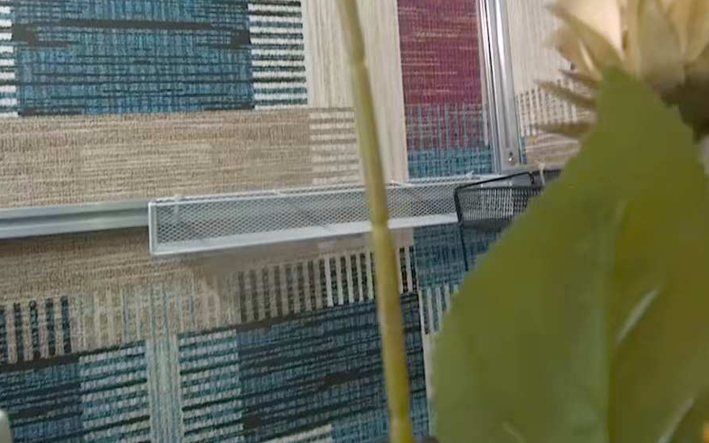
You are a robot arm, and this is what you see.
> Give me the depth of the surface at (128, 64).
65.2 cm
> Estimate the distance from the camera to the surface at (248, 297).
70.6 cm
> Does the surface at (272, 58) sit beyond the 50 cm mark from the camera?
yes
> Kindly provide the distance between the surface at (240, 33) and the surface at (272, 58).
4.8 cm
